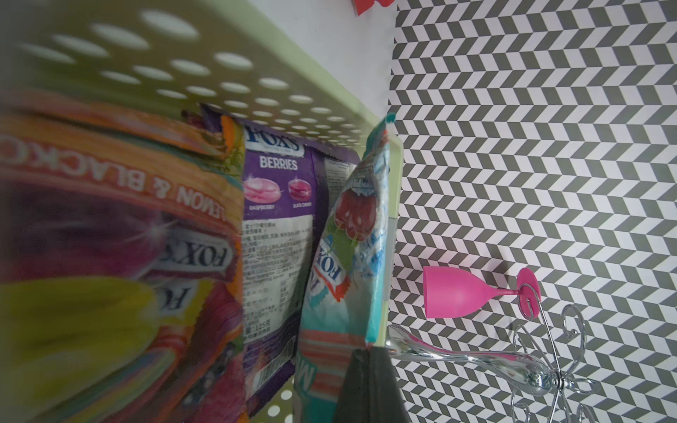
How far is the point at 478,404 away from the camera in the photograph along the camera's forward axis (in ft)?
1.545

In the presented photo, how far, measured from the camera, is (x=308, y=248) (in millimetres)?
141

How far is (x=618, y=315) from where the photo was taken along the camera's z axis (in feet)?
1.227

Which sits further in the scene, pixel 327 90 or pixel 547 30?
pixel 547 30

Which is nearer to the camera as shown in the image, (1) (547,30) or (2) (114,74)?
(2) (114,74)

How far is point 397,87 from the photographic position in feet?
1.431

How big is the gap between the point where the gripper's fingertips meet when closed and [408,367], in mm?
482

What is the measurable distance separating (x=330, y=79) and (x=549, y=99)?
0.443 m

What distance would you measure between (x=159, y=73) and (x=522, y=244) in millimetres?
487

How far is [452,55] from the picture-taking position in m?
0.405

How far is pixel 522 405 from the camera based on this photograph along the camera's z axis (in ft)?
1.469

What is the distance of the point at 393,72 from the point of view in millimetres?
436

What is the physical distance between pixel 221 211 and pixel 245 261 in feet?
0.107

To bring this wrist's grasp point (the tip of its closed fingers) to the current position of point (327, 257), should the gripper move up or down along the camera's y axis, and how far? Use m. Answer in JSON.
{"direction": "up", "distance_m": 0.034}

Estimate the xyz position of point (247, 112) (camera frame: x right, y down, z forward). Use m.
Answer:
(-0.045, -0.042, 0.098)

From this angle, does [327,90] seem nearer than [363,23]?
Yes

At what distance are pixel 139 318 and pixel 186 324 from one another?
0.054ft

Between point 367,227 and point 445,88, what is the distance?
41.0 centimetres

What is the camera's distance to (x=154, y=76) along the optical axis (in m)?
0.067

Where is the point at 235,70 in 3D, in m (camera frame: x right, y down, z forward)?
(-0.034, -0.039, 0.066)

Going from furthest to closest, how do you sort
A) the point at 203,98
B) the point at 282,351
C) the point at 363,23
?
the point at 363,23, the point at 282,351, the point at 203,98

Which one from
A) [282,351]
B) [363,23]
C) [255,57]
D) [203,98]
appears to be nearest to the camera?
[255,57]

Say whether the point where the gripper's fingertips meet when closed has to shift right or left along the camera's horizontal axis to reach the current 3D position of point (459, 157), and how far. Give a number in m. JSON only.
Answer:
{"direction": "right", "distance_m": 0.181}

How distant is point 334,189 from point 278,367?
0.362 ft

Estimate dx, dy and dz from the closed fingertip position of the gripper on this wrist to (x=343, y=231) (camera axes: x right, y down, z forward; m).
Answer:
(-0.010, -0.046, 0.018)

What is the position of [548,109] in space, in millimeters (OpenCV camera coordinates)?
(303, -163, 371)

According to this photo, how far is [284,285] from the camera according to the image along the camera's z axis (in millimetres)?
129
